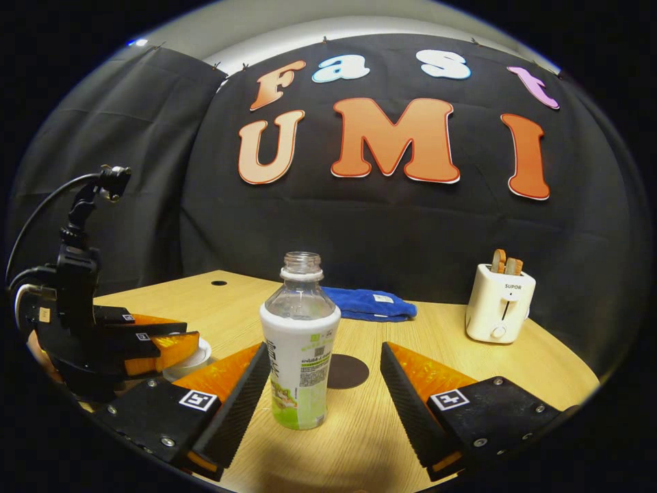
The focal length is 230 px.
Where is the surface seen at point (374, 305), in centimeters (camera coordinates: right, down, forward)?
(8.0, 11.5, 36.1)

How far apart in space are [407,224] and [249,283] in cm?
41.3

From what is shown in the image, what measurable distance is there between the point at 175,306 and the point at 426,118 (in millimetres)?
687

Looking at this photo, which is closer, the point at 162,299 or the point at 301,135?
the point at 162,299

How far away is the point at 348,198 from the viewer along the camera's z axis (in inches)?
18.12

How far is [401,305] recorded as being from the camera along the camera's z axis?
0.355 meters

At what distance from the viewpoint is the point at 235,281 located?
21.18 inches

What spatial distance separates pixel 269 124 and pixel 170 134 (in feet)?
1.607

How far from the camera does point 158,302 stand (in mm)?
319

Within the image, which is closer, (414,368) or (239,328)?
(414,368)

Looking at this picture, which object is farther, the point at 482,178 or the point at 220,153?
the point at 220,153

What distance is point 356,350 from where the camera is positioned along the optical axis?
25.7cm

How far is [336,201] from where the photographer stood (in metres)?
0.473

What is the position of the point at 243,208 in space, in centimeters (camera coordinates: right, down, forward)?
(-24.1, -12.5, 58.3)

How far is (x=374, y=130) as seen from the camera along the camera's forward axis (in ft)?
1.388

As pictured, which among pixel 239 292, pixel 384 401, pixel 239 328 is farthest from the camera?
pixel 239 292

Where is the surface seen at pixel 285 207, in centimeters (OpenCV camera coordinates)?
(-10.8, -11.2, 52.9)

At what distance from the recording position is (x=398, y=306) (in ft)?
1.158

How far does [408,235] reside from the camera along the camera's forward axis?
0.423 m

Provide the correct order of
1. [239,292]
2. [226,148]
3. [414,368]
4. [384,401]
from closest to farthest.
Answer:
1. [414,368]
2. [384,401]
3. [239,292]
4. [226,148]

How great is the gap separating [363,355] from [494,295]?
206mm

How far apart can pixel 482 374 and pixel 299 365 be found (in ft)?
0.776

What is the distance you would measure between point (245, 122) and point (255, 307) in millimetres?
672
